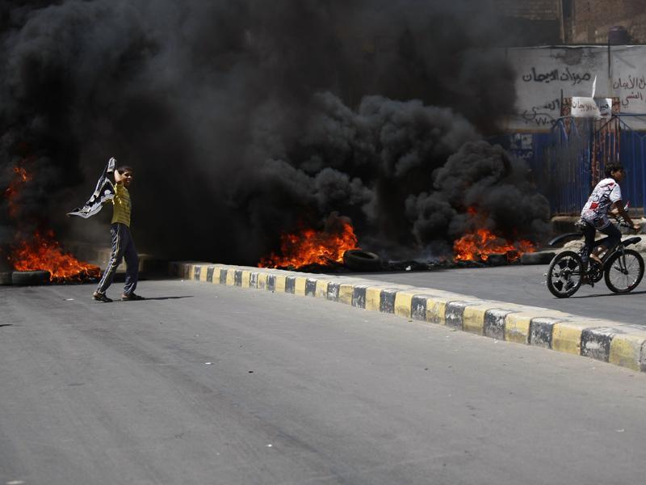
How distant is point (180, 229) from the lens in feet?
63.6

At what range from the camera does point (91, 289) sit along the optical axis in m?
11.8

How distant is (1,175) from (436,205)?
341 inches

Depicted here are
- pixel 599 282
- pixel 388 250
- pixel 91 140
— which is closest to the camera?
pixel 599 282

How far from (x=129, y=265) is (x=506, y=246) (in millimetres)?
9387

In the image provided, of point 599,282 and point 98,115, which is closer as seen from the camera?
point 599,282

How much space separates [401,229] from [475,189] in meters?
3.11

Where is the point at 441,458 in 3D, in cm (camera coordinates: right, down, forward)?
(44, 80, 335)

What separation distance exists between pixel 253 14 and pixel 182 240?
5.78 m

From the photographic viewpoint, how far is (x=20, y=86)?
16.0 meters

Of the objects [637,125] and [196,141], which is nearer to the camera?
[196,141]

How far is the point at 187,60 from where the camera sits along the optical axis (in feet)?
61.5

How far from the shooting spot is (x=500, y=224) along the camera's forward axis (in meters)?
18.6

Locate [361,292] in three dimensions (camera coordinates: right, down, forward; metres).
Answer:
(0.38, 0.49, 8.95)

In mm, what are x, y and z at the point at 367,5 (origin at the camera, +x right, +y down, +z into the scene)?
(1216, -6551, 24953)

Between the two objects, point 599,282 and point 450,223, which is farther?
point 450,223

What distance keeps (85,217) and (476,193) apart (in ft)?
35.4

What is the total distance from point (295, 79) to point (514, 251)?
7450 millimetres

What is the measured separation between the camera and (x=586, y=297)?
9.20m

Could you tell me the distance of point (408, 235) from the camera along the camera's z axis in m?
21.3

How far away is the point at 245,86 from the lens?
63.8ft

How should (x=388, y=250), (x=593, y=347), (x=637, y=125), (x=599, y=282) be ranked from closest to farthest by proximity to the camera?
(x=593, y=347), (x=599, y=282), (x=388, y=250), (x=637, y=125)

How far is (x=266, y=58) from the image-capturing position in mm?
21078
